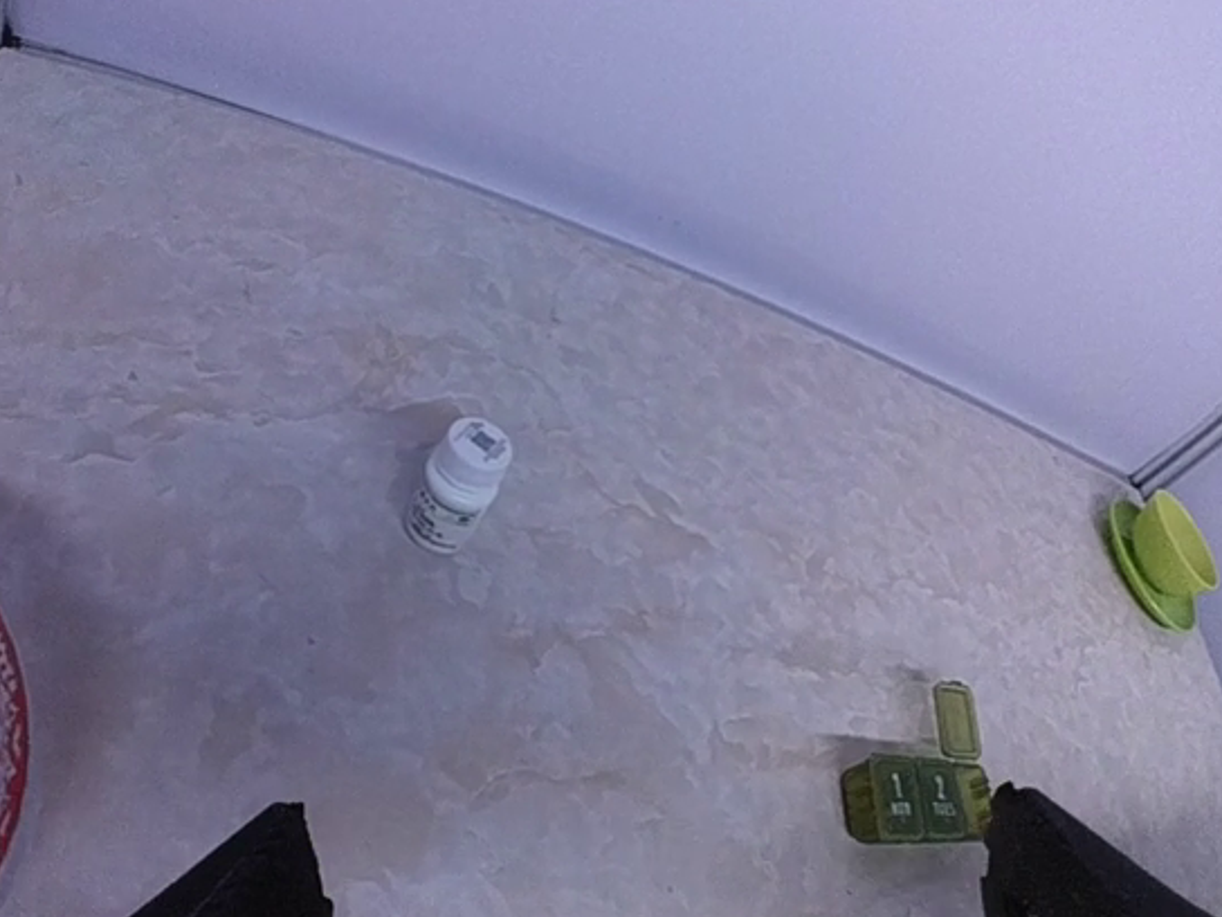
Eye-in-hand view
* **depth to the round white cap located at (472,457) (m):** 0.278
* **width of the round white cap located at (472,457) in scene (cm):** 2.4
